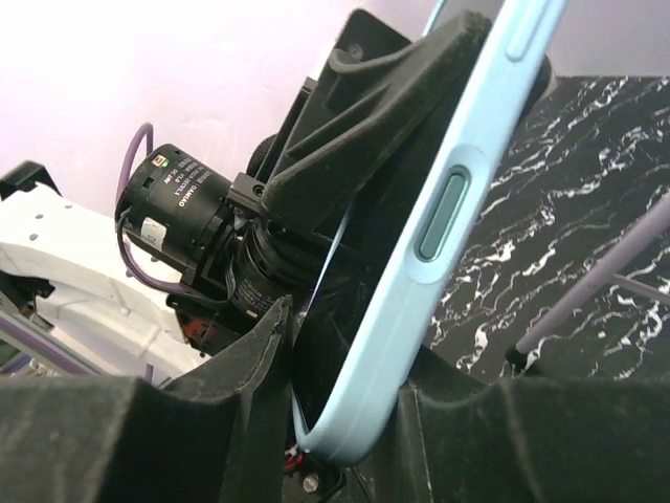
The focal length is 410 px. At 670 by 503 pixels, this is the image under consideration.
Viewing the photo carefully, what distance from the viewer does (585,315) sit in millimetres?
432

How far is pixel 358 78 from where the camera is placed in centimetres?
14.9

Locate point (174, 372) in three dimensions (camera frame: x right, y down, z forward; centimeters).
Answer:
(-15.9, 11.5, 40.2)

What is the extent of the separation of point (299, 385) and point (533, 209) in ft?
1.846

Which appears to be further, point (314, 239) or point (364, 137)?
point (314, 239)

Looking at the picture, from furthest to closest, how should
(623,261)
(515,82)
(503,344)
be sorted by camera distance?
(503,344) > (623,261) > (515,82)

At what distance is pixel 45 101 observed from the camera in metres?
0.527

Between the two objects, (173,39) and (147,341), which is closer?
(147,341)

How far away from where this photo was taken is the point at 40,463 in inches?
1.20

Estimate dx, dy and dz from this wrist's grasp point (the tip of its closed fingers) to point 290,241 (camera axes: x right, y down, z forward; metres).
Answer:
(-0.019, -0.026, 0.034)

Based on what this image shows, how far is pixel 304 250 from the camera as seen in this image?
185 millimetres

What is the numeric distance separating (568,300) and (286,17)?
54.2 centimetres

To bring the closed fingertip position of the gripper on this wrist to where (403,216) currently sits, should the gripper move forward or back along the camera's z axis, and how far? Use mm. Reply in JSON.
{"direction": "back", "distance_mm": 33}

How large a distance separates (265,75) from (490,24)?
1.966 feet

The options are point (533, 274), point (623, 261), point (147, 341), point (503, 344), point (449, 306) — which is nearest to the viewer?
point (623, 261)

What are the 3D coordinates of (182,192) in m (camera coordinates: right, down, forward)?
(-0.078, -0.032, 0.209)

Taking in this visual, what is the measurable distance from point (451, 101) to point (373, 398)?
6.9 cm

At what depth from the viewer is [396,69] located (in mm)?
125

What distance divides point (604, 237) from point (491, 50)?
504 mm

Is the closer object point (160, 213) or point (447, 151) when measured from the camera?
point (447, 151)

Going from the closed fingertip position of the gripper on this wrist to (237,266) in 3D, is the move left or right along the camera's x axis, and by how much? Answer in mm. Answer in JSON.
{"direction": "left", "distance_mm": 53}

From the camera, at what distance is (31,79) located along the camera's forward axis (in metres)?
0.515

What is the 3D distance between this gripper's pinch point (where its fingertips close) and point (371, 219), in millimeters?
41

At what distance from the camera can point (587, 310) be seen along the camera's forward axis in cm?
43.5

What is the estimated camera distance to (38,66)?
0.513 metres

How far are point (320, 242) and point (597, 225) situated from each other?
0.490 m

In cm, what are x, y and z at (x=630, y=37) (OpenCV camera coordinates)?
(47.5, -35.1, 65.3)
